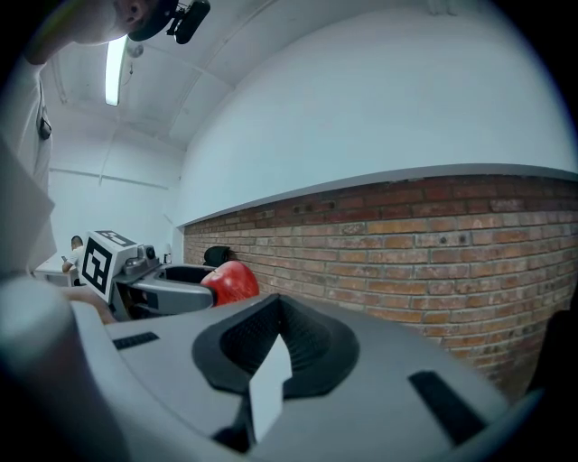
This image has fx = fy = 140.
[request] Which is the closer of the two, the surface at x=211, y=313 or the surface at x=349, y=232?
1. the surface at x=211, y=313
2. the surface at x=349, y=232
[reply] 1
[request] how far away is the surface at x=327, y=127 from the camera in this shot
1. 307.2 centimetres
2. 47.5 centimetres
3. 88.5 centimetres
4. 164.9 centimetres
[reply] 2
[request] From the camera, how far is the surface at x=353, y=272?
1. 25.2 centimetres
2. 52.3 centimetres
[reply] 2
[request] Identify whichever of the surface at x=270, y=105 and the surface at x=225, y=110 lies farther from the camera.
1. the surface at x=270, y=105
2. the surface at x=225, y=110
[reply] 2
[request] How much distance lies between the surface at x=228, y=173 and the surface at x=225, y=110, point to point?
1. 100.8 centimetres
2. 462.5 centimetres
3. 215.9 centimetres
[reply] 1
[request] What's the depth of the surface at x=228, y=173 in this frame?
1. 154.6 centimetres
2. 89.4 centimetres
[reply] 2
